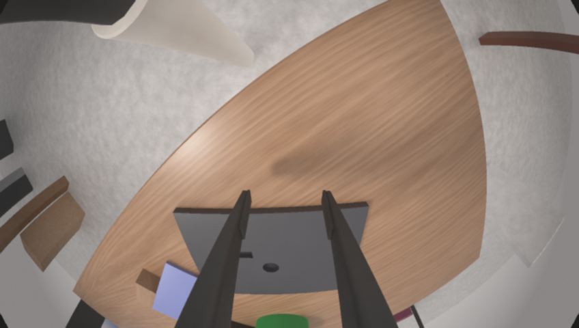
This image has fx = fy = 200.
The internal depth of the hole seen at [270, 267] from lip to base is 0.3 inches.
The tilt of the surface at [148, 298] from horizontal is 0 degrees.
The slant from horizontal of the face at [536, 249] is 90 degrees.
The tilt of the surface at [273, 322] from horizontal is 90 degrees.
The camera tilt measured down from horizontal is 66 degrees.
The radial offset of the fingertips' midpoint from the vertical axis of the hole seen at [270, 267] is 4.9 inches.
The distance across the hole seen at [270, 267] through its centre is 0.8 inches.
